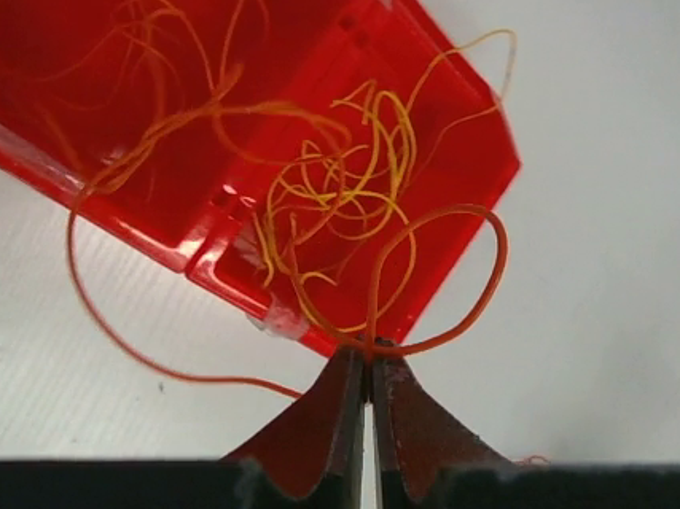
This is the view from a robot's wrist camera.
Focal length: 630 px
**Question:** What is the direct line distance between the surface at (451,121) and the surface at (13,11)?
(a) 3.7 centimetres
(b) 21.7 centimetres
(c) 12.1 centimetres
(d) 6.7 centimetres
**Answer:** (b)

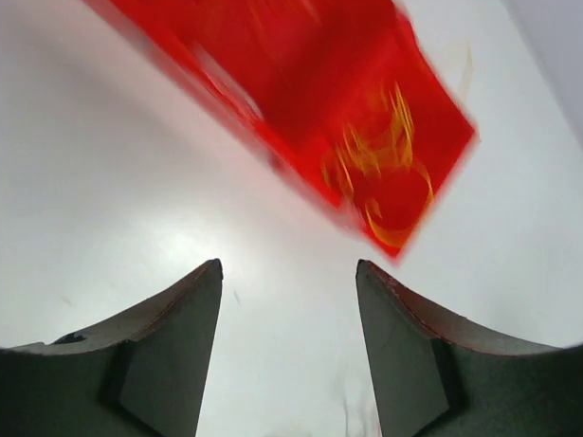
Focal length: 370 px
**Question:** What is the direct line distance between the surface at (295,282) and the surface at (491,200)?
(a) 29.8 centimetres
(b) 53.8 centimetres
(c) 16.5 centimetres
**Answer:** (a)

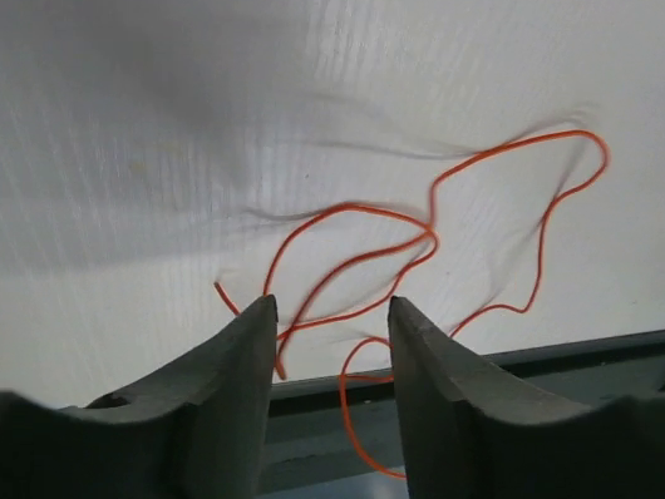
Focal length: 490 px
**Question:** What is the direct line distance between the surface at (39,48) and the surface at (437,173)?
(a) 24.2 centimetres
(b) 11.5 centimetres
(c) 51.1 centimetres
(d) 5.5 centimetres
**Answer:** (b)

